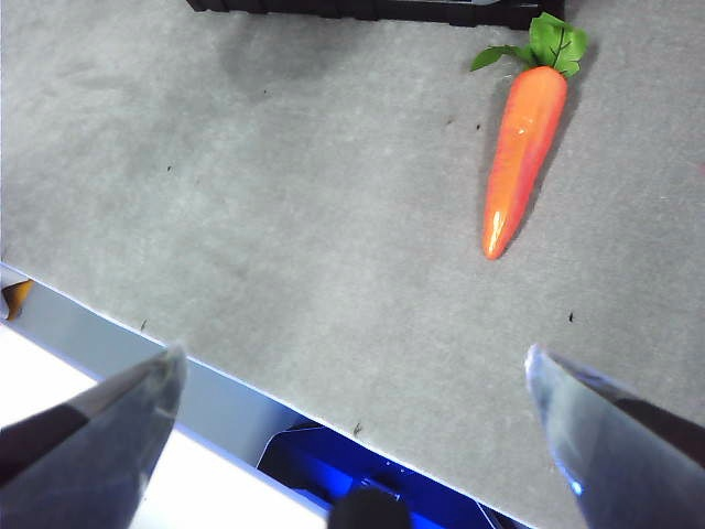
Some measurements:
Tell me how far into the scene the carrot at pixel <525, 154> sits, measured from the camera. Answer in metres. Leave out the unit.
0.344

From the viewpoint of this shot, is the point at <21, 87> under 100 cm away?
Yes

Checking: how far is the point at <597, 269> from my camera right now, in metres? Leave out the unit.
0.328

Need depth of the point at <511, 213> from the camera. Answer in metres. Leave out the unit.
0.343

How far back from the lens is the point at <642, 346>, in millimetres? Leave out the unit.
305

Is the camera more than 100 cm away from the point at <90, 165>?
No

